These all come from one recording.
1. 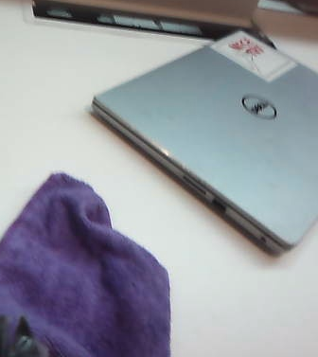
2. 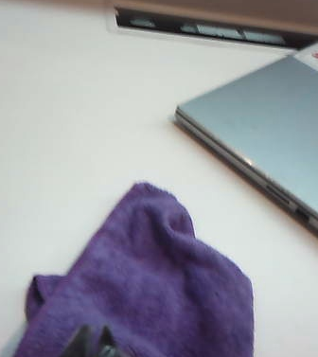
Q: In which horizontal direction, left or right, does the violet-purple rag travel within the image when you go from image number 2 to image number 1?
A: left
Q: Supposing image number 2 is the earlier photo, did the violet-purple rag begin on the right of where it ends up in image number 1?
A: yes
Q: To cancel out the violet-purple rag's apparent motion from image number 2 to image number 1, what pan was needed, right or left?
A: left
